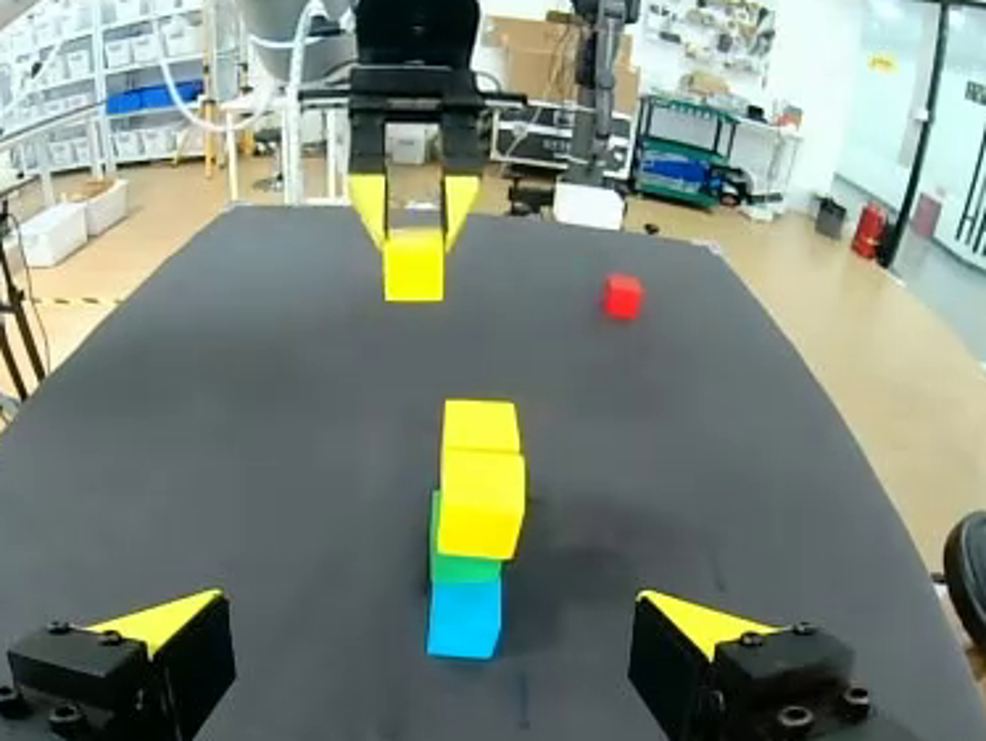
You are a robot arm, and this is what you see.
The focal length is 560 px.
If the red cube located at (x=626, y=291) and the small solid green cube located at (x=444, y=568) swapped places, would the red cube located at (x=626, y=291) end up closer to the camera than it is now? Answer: yes
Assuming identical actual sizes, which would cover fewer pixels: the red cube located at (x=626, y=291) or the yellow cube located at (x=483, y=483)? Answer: the red cube
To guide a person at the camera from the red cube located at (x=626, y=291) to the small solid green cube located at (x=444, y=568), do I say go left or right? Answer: left
